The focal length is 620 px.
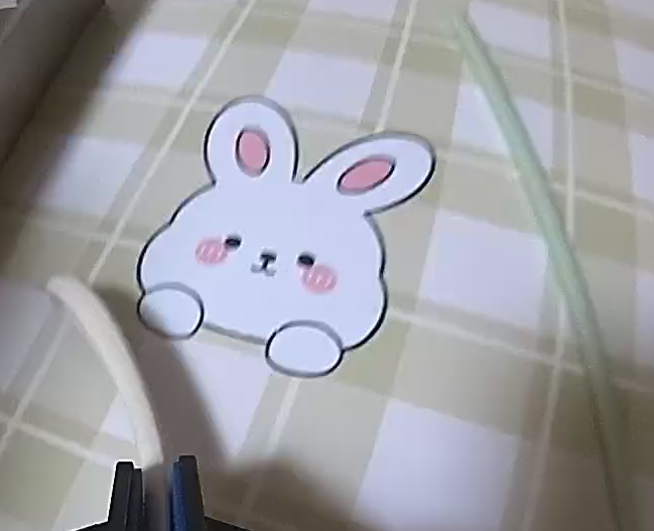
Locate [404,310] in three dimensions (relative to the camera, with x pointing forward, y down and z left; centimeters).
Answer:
(16.5, 1.2, -2.1)

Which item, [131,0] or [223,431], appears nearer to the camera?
[223,431]

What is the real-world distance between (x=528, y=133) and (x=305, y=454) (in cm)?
13.2

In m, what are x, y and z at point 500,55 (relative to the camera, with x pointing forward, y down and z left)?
(0.229, -0.081, -0.071)

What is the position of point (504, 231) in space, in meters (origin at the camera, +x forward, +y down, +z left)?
(0.181, -0.011, -0.053)

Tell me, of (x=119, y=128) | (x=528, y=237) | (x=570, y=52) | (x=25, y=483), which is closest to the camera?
(x=25, y=483)

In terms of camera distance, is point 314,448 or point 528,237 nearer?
point 314,448

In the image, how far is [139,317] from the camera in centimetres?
16.2

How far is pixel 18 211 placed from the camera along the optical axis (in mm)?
184

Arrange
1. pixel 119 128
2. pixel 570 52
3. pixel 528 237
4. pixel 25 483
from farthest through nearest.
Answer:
pixel 570 52 > pixel 119 128 > pixel 528 237 > pixel 25 483

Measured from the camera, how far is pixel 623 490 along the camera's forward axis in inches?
5.48

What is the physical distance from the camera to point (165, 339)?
0.159 metres

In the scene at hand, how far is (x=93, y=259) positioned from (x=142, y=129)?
0.180 ft

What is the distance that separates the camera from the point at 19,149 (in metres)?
0.200

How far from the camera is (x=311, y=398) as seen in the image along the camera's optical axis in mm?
151

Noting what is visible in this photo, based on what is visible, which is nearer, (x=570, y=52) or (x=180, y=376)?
(x=180, y=376)

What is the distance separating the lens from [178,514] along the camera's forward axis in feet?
0.315

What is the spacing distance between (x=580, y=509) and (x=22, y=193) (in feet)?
0.627

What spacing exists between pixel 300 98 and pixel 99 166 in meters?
0.073

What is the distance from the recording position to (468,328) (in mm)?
163

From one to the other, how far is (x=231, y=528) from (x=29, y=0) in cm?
18.7

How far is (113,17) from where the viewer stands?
24.6 cm

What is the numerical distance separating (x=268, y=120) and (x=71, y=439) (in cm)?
12.1
